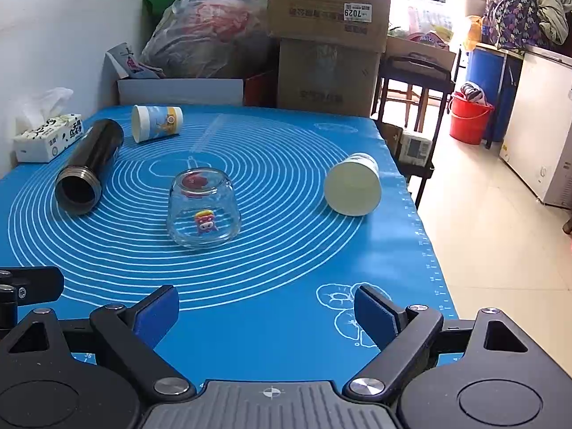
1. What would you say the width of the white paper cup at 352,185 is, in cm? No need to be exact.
7
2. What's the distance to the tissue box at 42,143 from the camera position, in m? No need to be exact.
0.48
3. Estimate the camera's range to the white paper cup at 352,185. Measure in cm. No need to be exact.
38
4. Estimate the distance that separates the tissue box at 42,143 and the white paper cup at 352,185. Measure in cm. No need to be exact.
52
